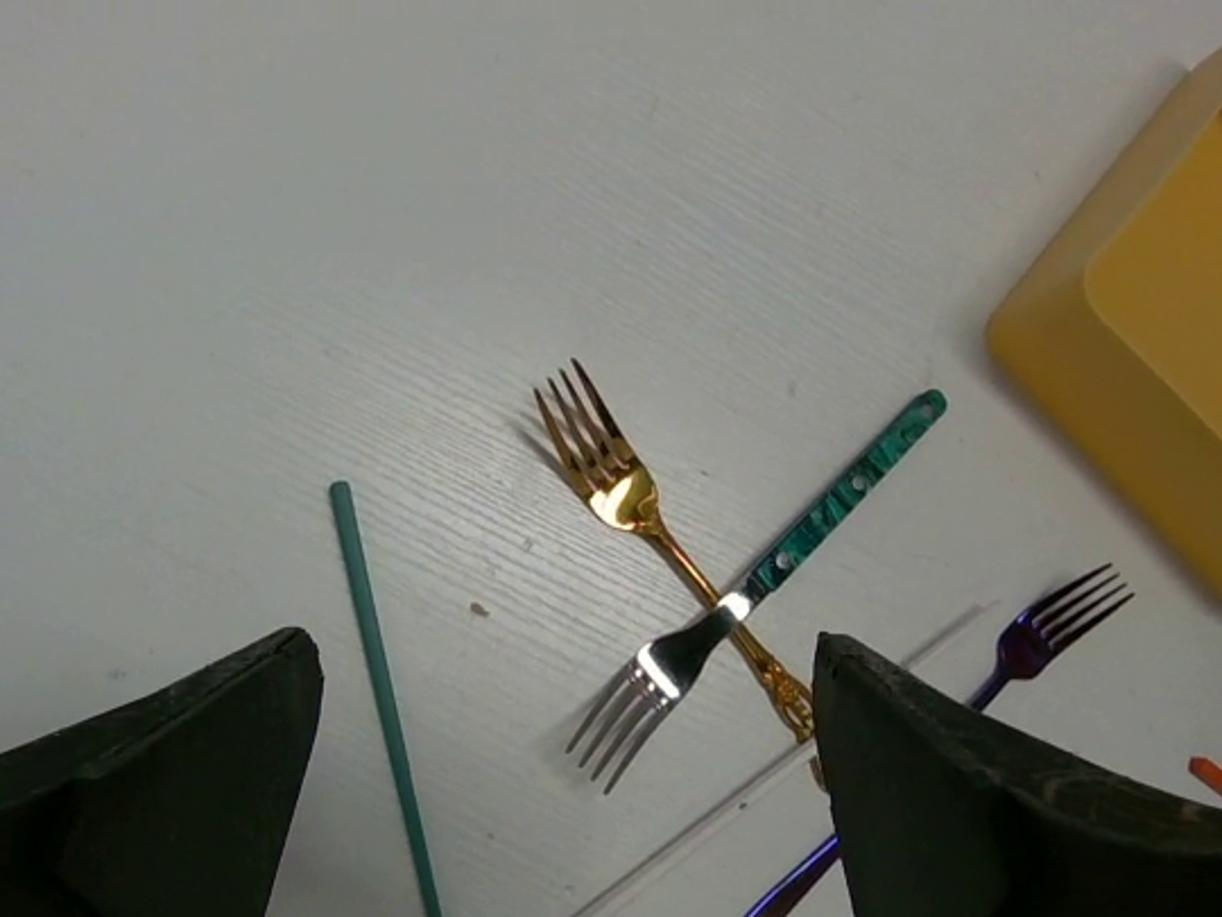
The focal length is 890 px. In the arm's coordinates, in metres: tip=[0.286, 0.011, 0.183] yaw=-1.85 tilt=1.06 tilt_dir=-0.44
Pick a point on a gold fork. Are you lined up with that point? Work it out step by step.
Gold fork: at (607, 474)
Where the gripper would land if it went straight down: (449, 669)
Gap right in the picture: about 0.056 m
Gap up in the picture: about 0.072 m
Picture right, in the arm's axes = (cos(yaw), sin(yaw)) = (cos(-1.85), sin(-1.85)) = (-0.276, -0.961)
Picture up, in the arm's axes = (-sin(yaw), cos(yaw)) = (0.961, -0.276)
Move = gap right * picture right + gap up * picture up = 0.056 * (-0.276, -0.961) + 0.072 * (0.961, -0.276) = (0.054, -0.074) m
New position = tip + move = (0.286, 0.011) + (0.054, -0.074) = (0.340, -0.063) m
Length of the move = sqrt(0.054^2 + (-0.074)^2) = 0.092 m
Lined up (within 0.02 m)? 0.092 >= 0.02, so no
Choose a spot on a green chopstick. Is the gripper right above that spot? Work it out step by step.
Green chopstick: at (342, 499)
Where the gripper would land if it went straight down: (449, 669)
Gap right in the picture: about -0.039 m
Gap up in the picture: about 0.059 m
Picture right, in the arm's axes = (cos(yaw), sin(yaw)) = (cos(-1.85), sin(-1.85)) = (-0.276, -0.961)
Picture up, in the arm's axes = (-sin(yaw), cos(yaw)) = (0.961, -0.276)
Move = gap right * picture right + gap up * picture up = -0.039 * (-0.276, -0.961) + 0.059 * (0.961, -0.276) = (0.067, 0.021) m
New position = tip + move = (0.286, 0.011) + (0.067, 0.021) = (0.353, 0.032) m
Length of the move = sqrt(0.067^2 + 0.021^2) = 0.070 m
Lined up (within 0.02 m)? 0.070 >= 0.02, so no
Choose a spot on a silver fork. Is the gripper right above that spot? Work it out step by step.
Silver fork: at (664, 669)
Where the gripper would land if it went straight down: (449, 669)
Gap right in the picture: about 0.079 m
Gap up in the picture: about 0.001 m
Picture right, in the arm's axes = (cos(yaw), sin(yaw)) = (cos(-1.85), sin(-1.85)) = (-0.276, -0.961)
Picture up, in the arm's axes = (-sin(yaw), cos(yaw)) = (0.961, -0.276)
Move = gap right * picture right + gap up * picture up = 0.079 * (-0.276, -0.961) + 0.001 * (0.961, -0.276) = (-0.021, -0.076) m
New position = tip + move = (0.286, 0.011) + (-0.021, -0.076) = (0.265, -0.065) m
Length of the move = sqrt((-0.021)^2 + (-0.076)^2) = 0.079 m
Lined up (within 0.02 m)? 0.079 >= 0.02, so no
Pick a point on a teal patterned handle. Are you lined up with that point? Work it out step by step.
Teal patterned handle: at (879, 458)
Where the gripper would land if it went straight down: (449, 669)
Gap right in the picture: about 0.166 m
Gap up in the picture: about 0.084 m
Picture right, in the arm's axes = (cos(yaw), sin(yaw)) = (cos(-1.85), sin(-1.85)) = (-0.276, -0.961)
Picture up, in the arm's axes = (-sin(yaw), cos(yaw)) = (0.961, -0.276)
Move = gap right * picture right + gap up * picture up = 0.166 * (-0.276, -0.961) + 0.084 * (0.961, -0.276) = (0.035, -0.183) m
New position = tip + move = (0.286, 0.011) + (0.035, -0.183) = (0.321, -0.172) m
Length of the move = sqrt(0.035^2 + (-0.183)^2) = 0.186 m
Lined up (within 0.02 m)? 0.186 >= 0.02, so no
